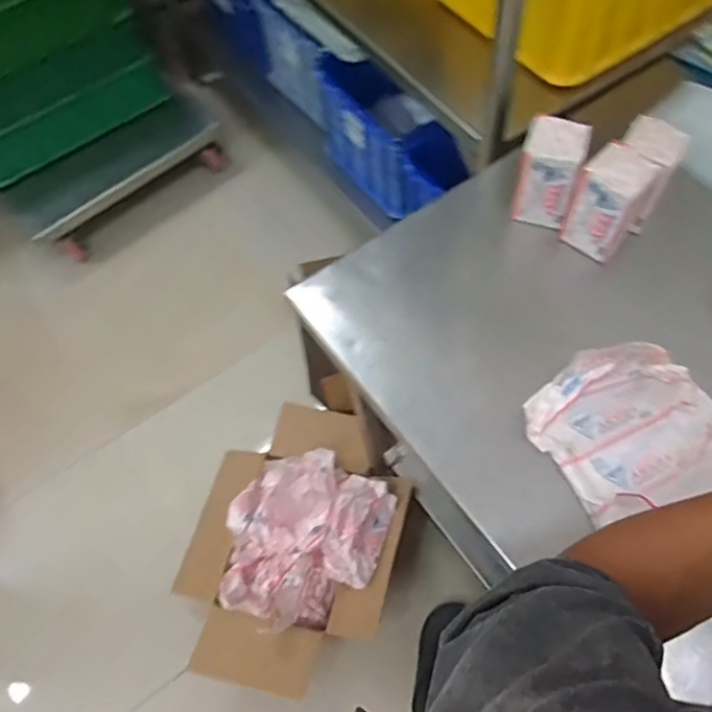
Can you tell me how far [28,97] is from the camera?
6.553 ft

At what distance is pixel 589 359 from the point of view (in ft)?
2.140

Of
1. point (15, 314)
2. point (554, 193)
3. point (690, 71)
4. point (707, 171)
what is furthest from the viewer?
point (15, 314)

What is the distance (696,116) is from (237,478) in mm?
1154

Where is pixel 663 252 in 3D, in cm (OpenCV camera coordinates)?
(40.6, -13.6, 74.5)

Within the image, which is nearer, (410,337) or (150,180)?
(410,337)

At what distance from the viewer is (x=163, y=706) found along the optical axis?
1.428m

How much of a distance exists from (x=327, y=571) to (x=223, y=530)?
0.271 m

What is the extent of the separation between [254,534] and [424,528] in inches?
15.58

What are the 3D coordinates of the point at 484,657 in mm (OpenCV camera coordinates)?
(54, 125, 236)

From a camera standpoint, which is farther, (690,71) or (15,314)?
(15,314)

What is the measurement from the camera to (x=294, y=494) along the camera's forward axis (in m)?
1.300

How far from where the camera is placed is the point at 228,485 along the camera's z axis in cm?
138.7

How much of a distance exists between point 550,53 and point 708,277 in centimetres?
55.3

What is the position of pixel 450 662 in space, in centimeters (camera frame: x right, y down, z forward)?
(4.5, 14.3, 26.8)

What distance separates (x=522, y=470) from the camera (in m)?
0.625

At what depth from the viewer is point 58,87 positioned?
6.571 feet

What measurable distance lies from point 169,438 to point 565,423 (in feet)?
5.736

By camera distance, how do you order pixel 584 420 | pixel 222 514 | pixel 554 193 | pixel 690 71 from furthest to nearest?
1. pixel 222 514
2. pixel 690 71
3. pixel 554 193
4. pixel 584 420

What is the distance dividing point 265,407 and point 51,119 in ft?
3.775

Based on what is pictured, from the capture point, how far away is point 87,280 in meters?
2.128

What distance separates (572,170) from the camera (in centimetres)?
68.6

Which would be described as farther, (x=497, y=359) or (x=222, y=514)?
(x=222, y=514)
